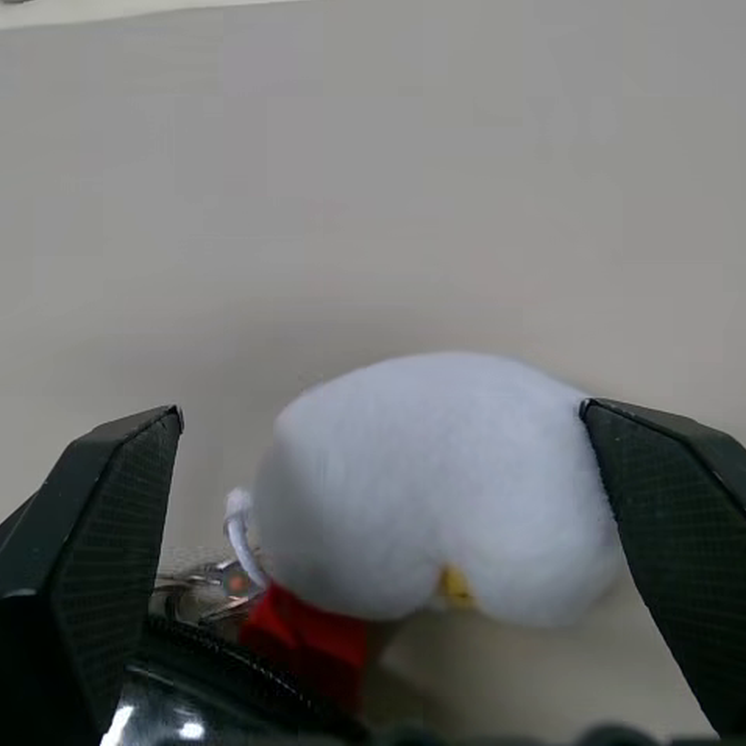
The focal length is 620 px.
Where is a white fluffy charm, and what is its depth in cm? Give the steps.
Position in the image: (440, 489)
Endpoints: (254, 480), (604, 493)
Span in pixels = sqrt((604 - 254)^2 + (493 - 480)^2) = 350 px
True span: about 5.5 cm
Distance from the camera = focal length * true span / span in pixels = 620 * 5.5 / 350 = 9.7 cm
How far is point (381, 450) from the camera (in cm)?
10.1
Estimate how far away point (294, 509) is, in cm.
10.2
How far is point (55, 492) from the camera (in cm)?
6.8
